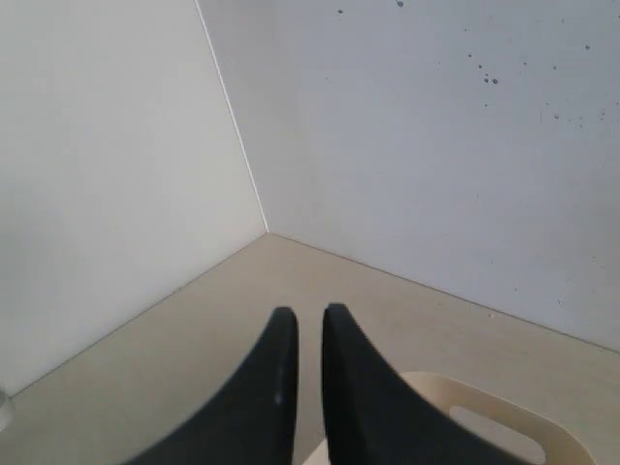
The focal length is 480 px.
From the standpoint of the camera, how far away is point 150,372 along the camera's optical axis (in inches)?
26.03

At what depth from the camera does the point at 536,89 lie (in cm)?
47.2

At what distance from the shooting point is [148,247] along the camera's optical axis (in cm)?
78.8

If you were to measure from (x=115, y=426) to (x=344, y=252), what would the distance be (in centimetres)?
42.8

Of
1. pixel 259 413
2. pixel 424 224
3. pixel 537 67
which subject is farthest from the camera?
pixel 424 224

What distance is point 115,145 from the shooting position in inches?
28.43

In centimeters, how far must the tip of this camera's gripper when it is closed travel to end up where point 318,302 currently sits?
61.6

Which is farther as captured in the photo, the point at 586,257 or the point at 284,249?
the point at 284,249

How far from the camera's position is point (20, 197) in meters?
0.651

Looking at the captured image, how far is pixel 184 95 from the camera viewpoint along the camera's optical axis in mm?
788

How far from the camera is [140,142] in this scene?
0.749m

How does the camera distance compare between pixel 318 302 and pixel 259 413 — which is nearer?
pixel 259 413

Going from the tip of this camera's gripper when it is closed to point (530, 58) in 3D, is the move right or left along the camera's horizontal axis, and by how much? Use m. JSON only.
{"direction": "right", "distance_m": 0.214}

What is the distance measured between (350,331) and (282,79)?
67.3 cm

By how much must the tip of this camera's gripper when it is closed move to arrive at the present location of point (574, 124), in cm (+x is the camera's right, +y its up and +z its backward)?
(25.6, 11.7, -34.3)

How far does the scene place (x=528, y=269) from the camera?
577 millimetres

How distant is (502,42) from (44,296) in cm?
68.0

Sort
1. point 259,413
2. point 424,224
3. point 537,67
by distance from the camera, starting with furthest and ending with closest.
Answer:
point 424,224 > point 537,67 > point 259,413

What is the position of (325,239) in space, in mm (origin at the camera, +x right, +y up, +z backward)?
(29, -48, -853)

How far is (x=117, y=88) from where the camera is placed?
710 millimetres

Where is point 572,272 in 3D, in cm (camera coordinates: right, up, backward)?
(29.4, -6.7, -53.9)

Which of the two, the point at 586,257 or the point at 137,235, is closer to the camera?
the point at 586,257

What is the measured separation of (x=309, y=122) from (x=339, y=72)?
0.363ft

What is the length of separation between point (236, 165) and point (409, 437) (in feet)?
2.766

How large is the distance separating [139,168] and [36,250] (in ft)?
0.609

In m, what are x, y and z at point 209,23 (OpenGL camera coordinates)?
(-0.164, 0.313, -0.795)

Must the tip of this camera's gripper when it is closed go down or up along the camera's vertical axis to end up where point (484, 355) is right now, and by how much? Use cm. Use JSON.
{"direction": "down", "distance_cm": 13.8}
